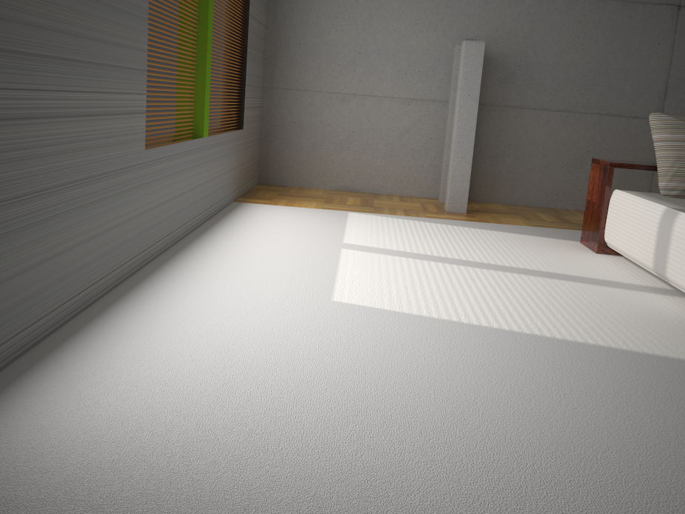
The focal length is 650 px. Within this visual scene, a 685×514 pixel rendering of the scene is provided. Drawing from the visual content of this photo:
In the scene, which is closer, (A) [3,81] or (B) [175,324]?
(A) [3,81]

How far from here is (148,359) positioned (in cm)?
250

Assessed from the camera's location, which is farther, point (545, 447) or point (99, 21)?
point (99, 21)

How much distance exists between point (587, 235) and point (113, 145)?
3.79 meters

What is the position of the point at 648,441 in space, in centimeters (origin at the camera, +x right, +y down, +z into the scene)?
(100, 60, 215)

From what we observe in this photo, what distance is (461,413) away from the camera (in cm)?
226

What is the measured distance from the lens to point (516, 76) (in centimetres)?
706

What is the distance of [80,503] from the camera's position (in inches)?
64.7

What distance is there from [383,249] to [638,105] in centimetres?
421

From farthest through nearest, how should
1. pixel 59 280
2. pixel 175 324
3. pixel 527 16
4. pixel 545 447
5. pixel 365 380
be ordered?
1. pixel 527 16
2. pixel 175 324
3. pixel 59 280
4. pixel 365 380
5. pixel 545 447

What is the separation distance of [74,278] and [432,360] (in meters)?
1.55

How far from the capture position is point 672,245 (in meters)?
3.89

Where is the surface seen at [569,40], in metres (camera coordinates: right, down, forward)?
(2.48, -2.36, 6.95)

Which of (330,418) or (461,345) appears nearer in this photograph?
(330,418)

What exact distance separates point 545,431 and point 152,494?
1.24 metres

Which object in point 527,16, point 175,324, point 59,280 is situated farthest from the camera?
point 527,16

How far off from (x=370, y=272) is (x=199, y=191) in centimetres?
159

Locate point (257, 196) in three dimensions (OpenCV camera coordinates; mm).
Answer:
(-858, -615, 6564)

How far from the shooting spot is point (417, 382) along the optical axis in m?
2.47

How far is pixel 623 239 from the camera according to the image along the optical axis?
4.62 meters

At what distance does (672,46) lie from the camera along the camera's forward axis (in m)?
6.92

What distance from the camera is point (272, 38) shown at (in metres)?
7.07

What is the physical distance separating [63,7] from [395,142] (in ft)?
16.8
